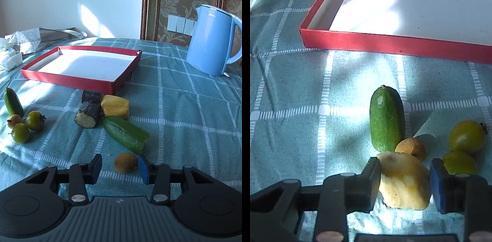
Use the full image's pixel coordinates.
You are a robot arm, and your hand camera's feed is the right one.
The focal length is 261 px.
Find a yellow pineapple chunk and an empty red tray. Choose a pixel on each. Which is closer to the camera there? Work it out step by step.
Yellow pineapple chunk: at (404, 186), depth: about 13.2 cm
Empty red tray: at (415, 43), depth: about 30.4 cm
Compare the depths: 13.2 < 30.4
Answer: yellow pineapple chunk
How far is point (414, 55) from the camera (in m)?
0.33
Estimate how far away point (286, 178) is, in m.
0.23
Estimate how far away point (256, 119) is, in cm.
26.7
